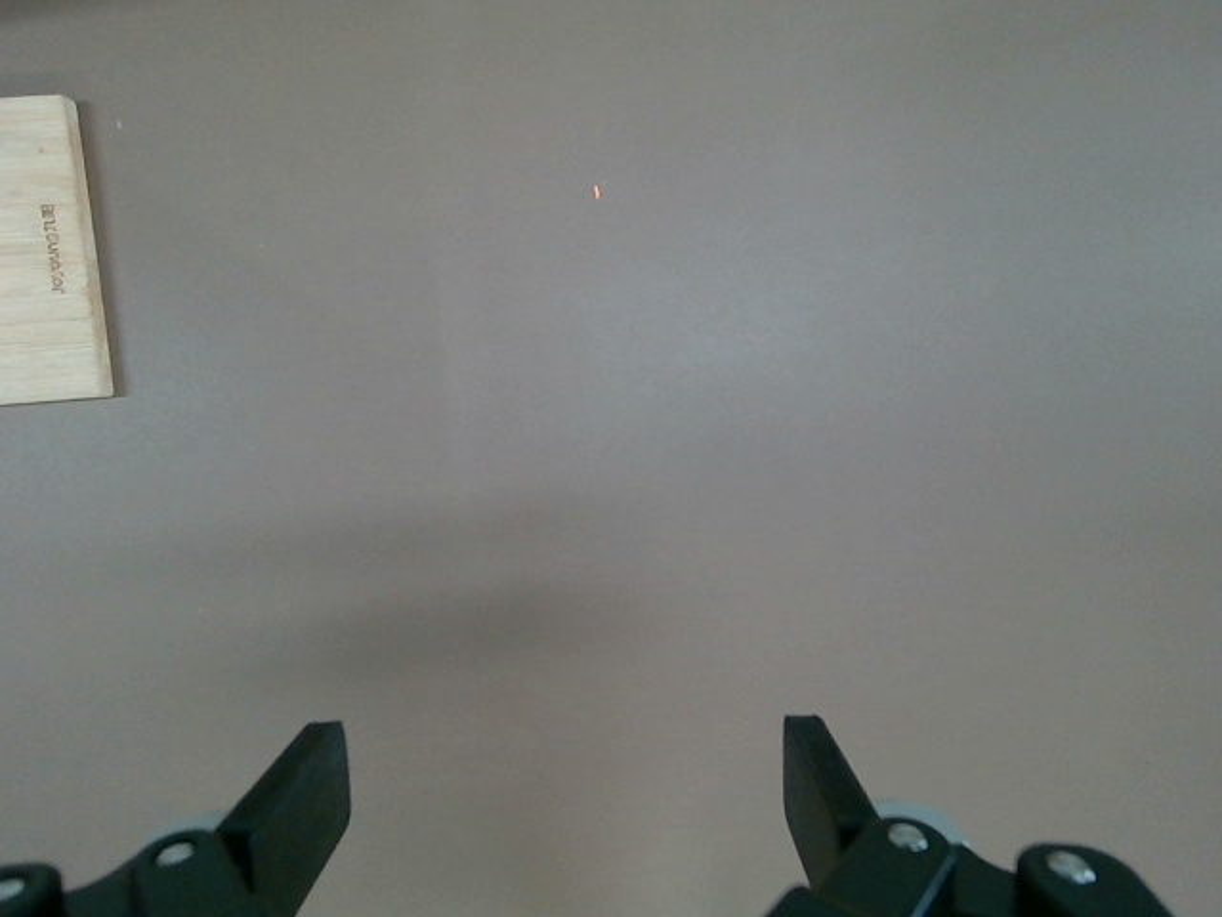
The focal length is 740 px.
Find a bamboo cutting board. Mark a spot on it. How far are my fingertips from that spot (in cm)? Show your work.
Where the fingertips would meet: pixel (567, 730), depth ~ 16.4 cm
Bamboo cutting board: pixel (52, 323), depth ~ 60.3 cm
Forward = object depth - fingertip depth = 60.3 - 16.4 = 43.9 cm
Right of the fingertips ~ -45.4 cm
Down from the fingertips ~ -17.3 cm
Straight-line distance = sqrt(forward**2 + right**2 + down**2) = sqrt(43.9**2 + (-45.4)**2 + (-17.3)**2) = 65.5 cm
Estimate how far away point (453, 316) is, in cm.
61.7
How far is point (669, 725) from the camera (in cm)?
64.8
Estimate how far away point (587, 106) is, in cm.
60.4
